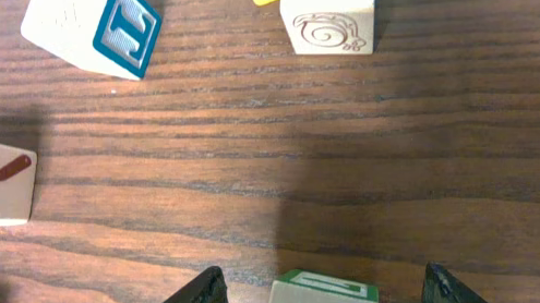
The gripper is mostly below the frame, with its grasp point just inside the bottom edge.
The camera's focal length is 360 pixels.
[request] What lateral offset separates the white block @ (x=4, y=165) from the gripper's fingertips? In centimetres, please. Round it. Spell it out.
[reply] Left: twelve centimetres.
[request] Compute the depth of the white block @ (x=4, y=165) in camera coordinates. In centimetres, please. Round it. Spell it out.
[reply] Fourteen centimetres.
[request] To point my fingers straight at the white block @ (x=4, y=165), up or down in my image?
[reply] Up.
